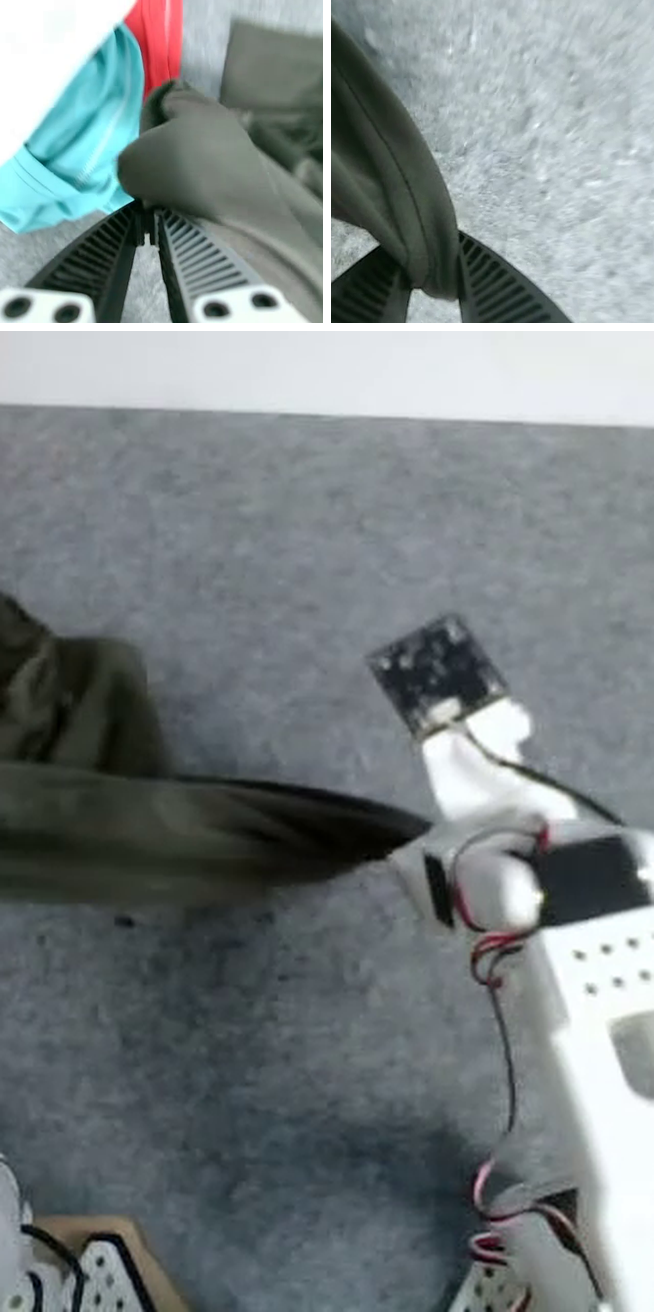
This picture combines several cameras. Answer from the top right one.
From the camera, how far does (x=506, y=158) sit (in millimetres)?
216

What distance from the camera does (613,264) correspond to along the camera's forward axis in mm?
224

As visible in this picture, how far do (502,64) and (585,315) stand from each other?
0.461 ft

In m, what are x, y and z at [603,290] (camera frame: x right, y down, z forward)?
(0.059, 0.069, 0.222)

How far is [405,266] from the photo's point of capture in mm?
115

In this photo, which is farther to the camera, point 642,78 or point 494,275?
point 642,78

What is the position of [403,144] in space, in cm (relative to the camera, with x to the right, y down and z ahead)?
(-3.0, -0.6, 13.8)

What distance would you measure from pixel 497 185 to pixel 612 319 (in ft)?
0.309

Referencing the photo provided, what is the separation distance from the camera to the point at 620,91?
0.755 feet

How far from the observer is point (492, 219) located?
0.213 metres

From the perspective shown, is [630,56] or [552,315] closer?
[552,315]

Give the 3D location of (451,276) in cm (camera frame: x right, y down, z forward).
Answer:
(-1.2, 3.5, 12.5)

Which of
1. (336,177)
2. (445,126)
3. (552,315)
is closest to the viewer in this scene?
(552,315)

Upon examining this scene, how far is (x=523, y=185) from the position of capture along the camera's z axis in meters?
0.217

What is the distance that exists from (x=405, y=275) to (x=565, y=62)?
155mm

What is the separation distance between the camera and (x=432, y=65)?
212 mm

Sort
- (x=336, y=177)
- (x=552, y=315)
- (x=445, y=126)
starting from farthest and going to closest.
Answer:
(x=445, y=126)
(x=336, y=177)
(x=552, y=315)

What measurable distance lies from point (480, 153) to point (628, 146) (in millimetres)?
82

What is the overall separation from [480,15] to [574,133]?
81 millimetres

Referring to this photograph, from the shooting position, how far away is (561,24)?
0.743ft

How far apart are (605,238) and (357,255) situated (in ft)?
0.427

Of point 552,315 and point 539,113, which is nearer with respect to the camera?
point 552,315

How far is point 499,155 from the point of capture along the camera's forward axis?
0.707ft
